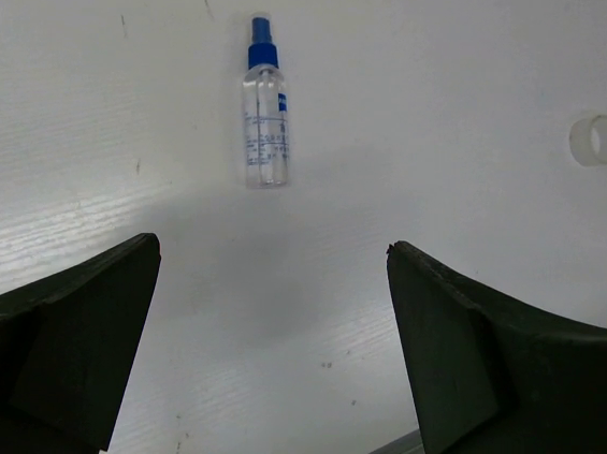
> For a two-finger grasp, how wide is the bottle @ x=264, y=104? In m, please.
~0.032 m
> Estimate the distance from the camera to the bottle @ x=264, y=104. In m, please.
~0.304 m
